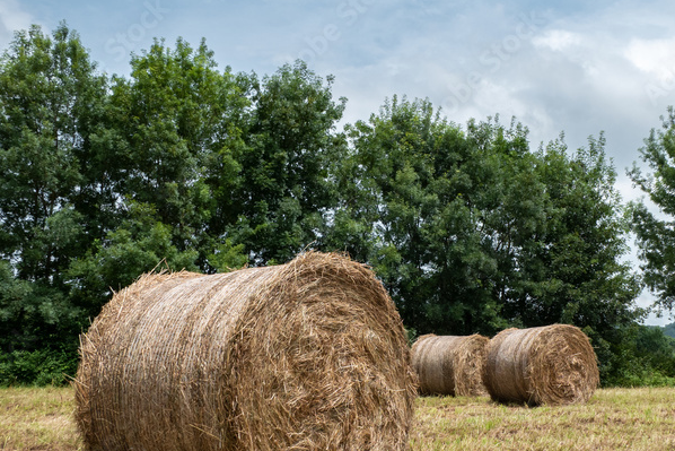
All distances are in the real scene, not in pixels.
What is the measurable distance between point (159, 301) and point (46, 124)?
613 inches

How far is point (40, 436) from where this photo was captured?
7110 millimetres

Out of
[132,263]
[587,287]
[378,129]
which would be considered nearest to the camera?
[132,263]

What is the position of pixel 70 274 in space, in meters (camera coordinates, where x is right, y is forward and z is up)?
(-6.53, 16.76, -1.22)

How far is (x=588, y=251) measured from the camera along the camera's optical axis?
22235 mm

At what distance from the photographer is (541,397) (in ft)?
35.9

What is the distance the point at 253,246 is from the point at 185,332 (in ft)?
51.8

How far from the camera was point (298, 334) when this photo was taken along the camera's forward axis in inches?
183

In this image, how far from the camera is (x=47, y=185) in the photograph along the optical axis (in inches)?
724

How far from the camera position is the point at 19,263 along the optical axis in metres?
18.4

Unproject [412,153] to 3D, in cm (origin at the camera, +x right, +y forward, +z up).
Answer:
(287, 2462, 272)

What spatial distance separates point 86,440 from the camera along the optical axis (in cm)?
485

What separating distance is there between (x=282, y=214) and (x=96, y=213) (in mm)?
5249

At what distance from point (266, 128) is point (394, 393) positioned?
56.9 feet

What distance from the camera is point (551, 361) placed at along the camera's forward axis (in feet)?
37.0

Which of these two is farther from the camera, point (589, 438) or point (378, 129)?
point (378, 129)

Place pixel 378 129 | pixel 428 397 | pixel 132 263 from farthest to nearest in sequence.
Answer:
pixel 378 129
pixel 132 263
pixel 428 397

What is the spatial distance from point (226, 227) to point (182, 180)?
199 centimetres

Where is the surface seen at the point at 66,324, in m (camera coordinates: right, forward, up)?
(-6.87, 17.27, -2.56)

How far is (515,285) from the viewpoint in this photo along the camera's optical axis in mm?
22098

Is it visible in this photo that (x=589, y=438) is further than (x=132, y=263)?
No

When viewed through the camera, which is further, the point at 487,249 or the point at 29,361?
the point at 487,249

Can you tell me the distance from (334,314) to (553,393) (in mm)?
7712
